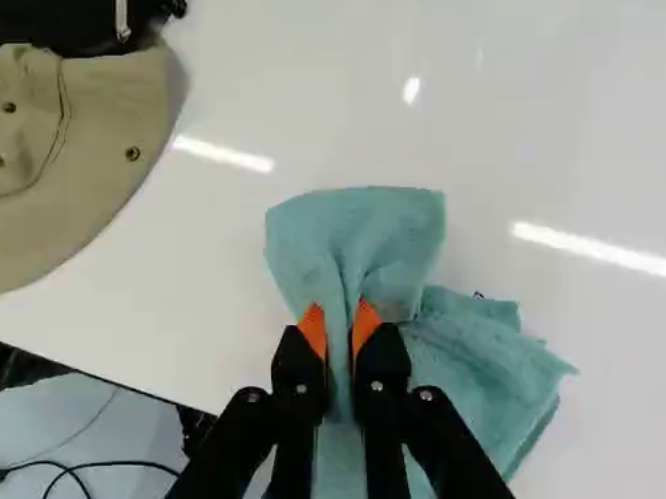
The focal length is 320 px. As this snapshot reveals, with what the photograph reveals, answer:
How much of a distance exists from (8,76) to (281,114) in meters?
0.22

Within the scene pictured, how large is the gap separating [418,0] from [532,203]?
8.16 inches

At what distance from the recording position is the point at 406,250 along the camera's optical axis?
16.2 centimetres

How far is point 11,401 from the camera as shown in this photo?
3.275 ft

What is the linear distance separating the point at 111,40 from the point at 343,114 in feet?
0.65

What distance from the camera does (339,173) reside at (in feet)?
0.81

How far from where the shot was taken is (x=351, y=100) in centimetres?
26.3

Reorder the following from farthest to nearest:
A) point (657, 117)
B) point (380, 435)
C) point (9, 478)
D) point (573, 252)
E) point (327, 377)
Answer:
1. point (9, 478)
2. point (657, 117)
3. point (573, 252)
4. point (327, 377)
5. point (380, 435)

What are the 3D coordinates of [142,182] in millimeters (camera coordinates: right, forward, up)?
(-153, 258, 54)

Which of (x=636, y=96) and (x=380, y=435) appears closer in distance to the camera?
(x=380, y=435)

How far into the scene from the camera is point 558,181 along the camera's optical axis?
9.13 inches

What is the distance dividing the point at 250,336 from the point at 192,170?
141mm

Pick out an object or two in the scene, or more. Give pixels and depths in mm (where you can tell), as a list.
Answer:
- tan hat (97, 155): 263 mm
- green towel (485, 369)

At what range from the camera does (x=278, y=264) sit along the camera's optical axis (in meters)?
0.16

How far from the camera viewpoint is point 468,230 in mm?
227

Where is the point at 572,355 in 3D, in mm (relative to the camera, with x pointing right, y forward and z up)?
(155, 200, -69)

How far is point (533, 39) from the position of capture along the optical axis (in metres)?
0.27

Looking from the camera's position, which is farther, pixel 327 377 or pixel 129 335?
pixel 129 335
